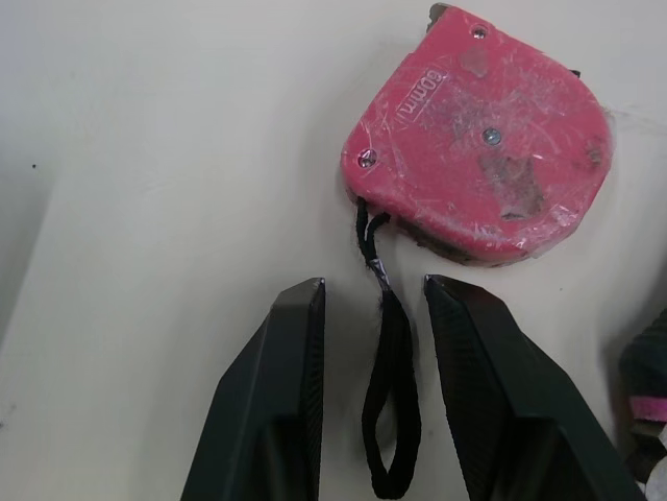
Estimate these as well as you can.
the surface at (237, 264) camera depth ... 110 millimeters
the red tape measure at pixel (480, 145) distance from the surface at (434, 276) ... 33 millimeters
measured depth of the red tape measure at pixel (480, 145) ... 98 millimeters
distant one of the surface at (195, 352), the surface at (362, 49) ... the surface at (362, 49)
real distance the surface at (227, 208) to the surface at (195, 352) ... 40 millimeters
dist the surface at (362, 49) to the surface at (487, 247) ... 77 millimeters
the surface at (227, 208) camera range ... 115 millimeters
